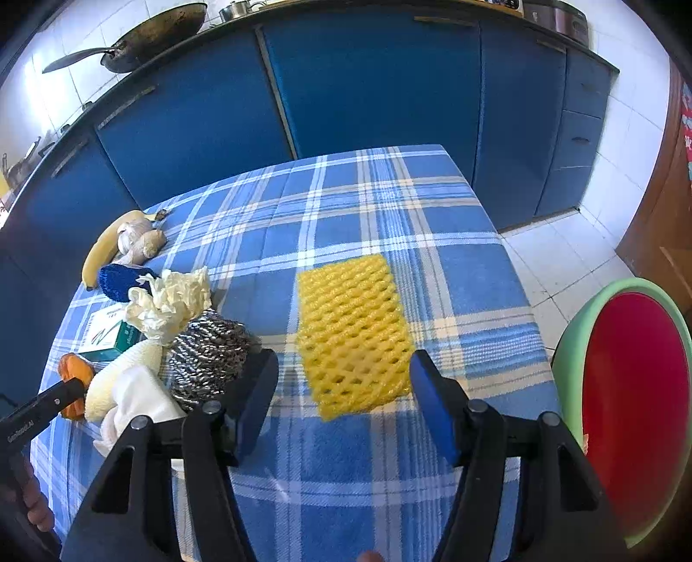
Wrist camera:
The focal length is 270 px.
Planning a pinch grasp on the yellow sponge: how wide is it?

Measured across, the yellow sponge comes to 2.4 inches.

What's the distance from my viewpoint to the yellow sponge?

Measured from the camera, the yellow sponge is 5.6 inches away.

